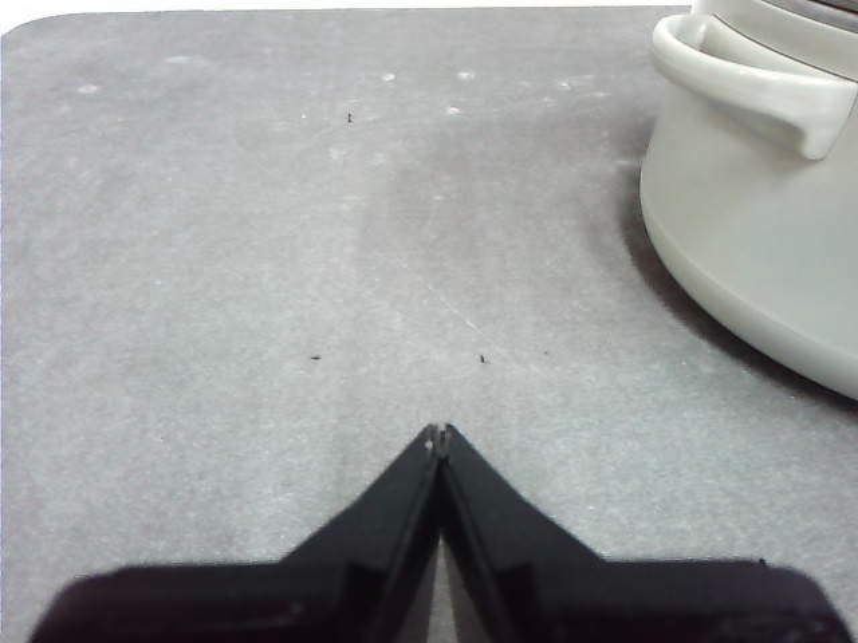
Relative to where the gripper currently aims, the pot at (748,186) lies 109 mm to the right and 40 mm up.
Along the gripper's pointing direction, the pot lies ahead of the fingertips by 117 mm.
